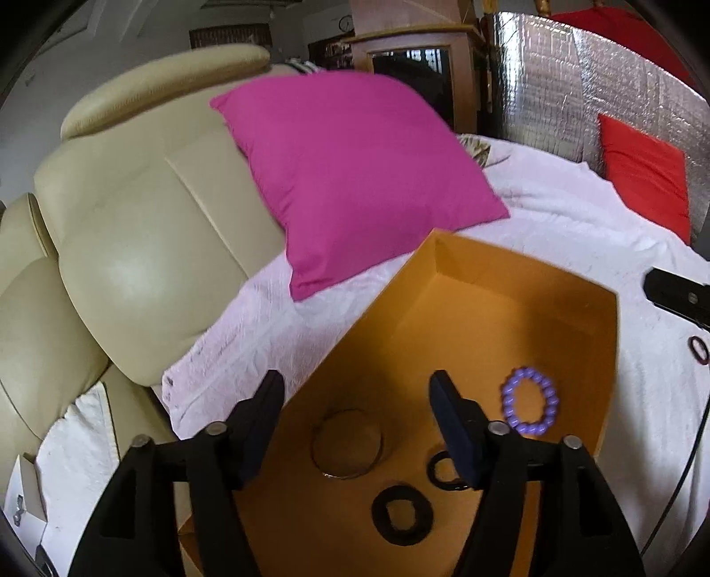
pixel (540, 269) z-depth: 20.8 cm.
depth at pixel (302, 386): 18.4 cm.
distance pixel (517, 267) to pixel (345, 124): 27.5 cm.
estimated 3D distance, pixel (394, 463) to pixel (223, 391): 19.5 cm.
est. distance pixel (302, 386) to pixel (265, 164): 27.0 cm.
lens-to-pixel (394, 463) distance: 18.2 cm.
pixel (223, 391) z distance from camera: 26.6 cm.
